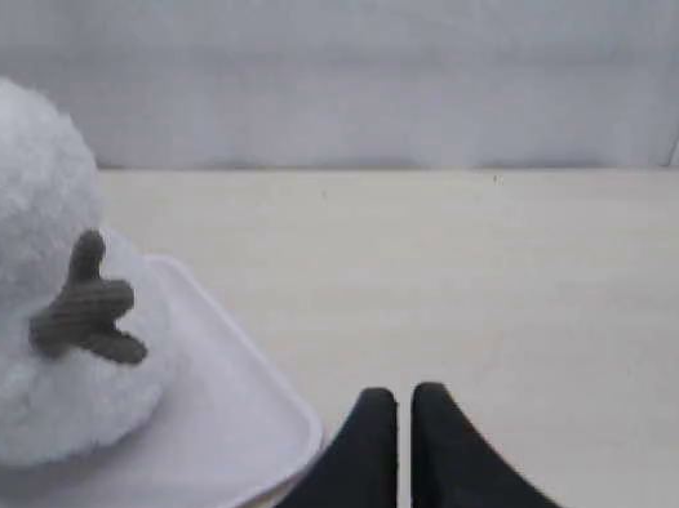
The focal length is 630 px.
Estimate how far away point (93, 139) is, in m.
0.67
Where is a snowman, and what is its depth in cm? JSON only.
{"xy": [44, 272], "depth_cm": 29.7}
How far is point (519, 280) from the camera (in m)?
0.52
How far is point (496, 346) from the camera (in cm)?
44.5
